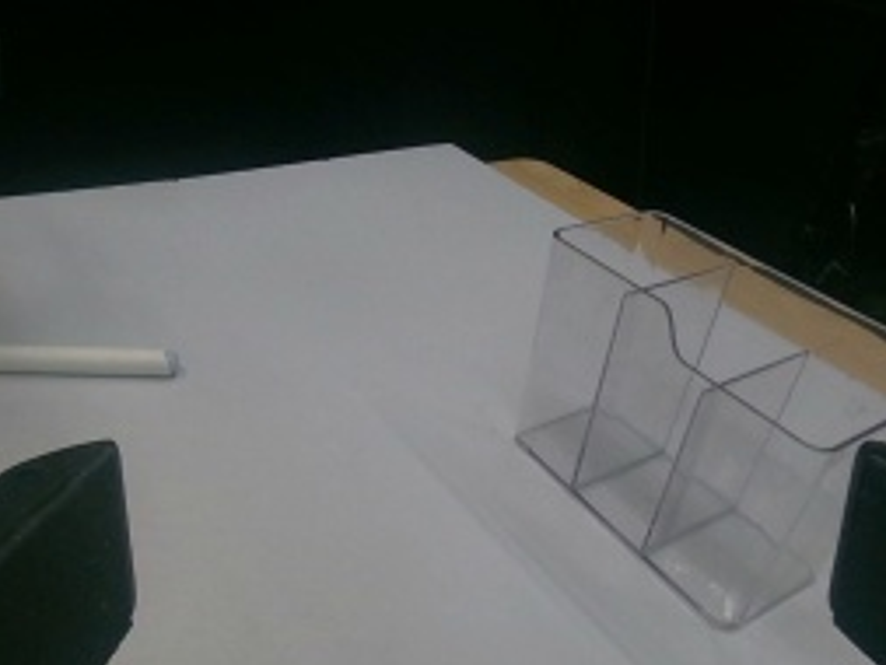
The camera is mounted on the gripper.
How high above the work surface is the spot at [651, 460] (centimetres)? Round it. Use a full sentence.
Measured up from the work surface, the spot at [651, 460] is at 4 centimeters.
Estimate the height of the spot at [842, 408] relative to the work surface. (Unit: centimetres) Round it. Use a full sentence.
Relative to the work surface, the height of the spot at [842, 408] is 7 centimeters.
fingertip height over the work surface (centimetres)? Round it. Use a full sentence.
The tool tip's height over the work surface is 14 centimeters.
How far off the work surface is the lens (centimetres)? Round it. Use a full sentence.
The lens's height over the work surface is 22 centimeters.
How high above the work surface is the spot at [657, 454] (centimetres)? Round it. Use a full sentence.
Relative to the work surface, the height of the spot at [657, 454] is 5 centimeters.
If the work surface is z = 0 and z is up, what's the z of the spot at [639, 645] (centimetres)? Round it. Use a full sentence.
Relative to the work surface, the height of the spot at [639, 645] is 0 centimeters.
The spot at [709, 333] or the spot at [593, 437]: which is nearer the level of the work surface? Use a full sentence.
The one that's lower is the spot at [593, 437].
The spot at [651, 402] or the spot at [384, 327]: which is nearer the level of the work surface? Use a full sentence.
The one that's lower is the spot at [384, 327].
